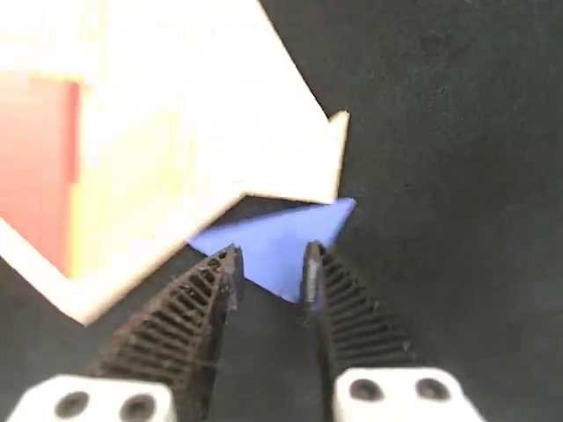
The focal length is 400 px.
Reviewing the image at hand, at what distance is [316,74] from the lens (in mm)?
154

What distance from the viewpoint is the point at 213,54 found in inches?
5.70

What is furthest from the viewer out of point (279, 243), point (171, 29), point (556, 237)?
point (556, 237)

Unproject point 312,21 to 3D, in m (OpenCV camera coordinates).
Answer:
(0.014, -0.068, 0.149)

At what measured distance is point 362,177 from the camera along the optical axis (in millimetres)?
166

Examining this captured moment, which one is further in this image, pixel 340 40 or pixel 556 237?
pixel 556 237

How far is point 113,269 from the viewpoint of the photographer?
0.152 metres

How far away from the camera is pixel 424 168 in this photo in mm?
170

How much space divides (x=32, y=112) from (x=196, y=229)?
2.71 inches

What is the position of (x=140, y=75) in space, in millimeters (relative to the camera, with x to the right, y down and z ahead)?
(-48, -46, 141)

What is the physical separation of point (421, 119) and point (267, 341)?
11.5 centimetres

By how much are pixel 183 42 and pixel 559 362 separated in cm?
24.6

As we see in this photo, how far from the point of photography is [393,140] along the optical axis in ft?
0.541

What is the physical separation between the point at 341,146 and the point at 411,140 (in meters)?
0.031

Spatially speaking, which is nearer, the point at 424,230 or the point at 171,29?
the point at 171,29

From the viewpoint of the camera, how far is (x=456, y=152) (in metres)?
0.172

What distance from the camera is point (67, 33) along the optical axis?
13.2 cm

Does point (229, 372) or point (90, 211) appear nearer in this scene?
point (90, 211)

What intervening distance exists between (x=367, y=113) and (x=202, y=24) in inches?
2.78

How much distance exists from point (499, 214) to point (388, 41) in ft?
0.308

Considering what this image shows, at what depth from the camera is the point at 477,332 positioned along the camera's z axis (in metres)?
0.198

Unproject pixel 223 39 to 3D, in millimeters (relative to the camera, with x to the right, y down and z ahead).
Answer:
(-19, -60, 144)

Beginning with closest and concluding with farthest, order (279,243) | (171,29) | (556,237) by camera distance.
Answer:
(171,29)
(279,243)
(556,237)
